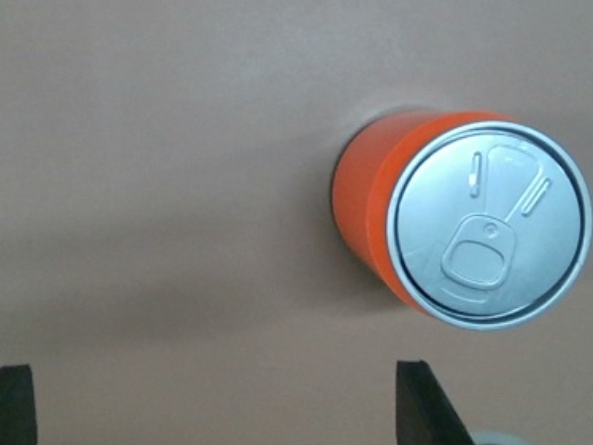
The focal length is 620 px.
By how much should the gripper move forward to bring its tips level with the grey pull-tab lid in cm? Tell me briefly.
30.8 cm forward.

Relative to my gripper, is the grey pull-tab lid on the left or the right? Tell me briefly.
Confirmed: right.

